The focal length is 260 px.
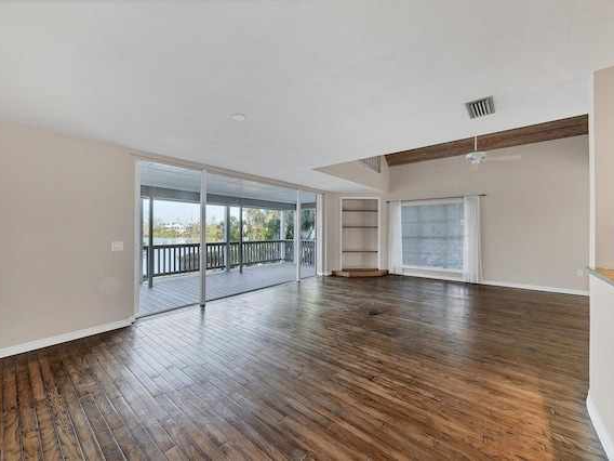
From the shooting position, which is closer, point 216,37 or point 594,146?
point 216,37

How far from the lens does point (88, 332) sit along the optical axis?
120 inches

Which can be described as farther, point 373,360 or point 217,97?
point 373,360

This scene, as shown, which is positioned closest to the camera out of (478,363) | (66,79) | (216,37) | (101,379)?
(216,37)

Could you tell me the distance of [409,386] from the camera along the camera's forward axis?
7.21 feet

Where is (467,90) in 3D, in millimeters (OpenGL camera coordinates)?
(1274, 1121, -2134)

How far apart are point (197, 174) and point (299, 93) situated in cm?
337

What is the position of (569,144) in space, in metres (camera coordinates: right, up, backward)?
(5.21, 1.72, -5.42)

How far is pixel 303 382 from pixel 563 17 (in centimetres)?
288

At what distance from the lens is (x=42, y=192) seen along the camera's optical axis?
2.73m

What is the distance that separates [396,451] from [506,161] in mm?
6559

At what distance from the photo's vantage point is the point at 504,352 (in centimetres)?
287

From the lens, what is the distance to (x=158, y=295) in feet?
16.1

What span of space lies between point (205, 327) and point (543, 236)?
22.2 ft

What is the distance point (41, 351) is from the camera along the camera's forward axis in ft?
8.68

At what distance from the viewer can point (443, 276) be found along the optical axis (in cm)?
692

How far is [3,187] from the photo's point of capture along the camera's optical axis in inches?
98.4

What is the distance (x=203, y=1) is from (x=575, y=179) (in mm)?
7099

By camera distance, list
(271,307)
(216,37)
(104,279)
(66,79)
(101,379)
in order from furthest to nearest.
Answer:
(271,307)
(104,279)
(101,379)
(66,79)
(216,37)

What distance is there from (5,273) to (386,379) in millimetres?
3868

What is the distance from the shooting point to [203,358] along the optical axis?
2563 mm

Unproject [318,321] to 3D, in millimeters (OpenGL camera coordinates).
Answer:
(146, -1286, -3671)

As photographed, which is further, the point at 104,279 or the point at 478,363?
the point at 104,279
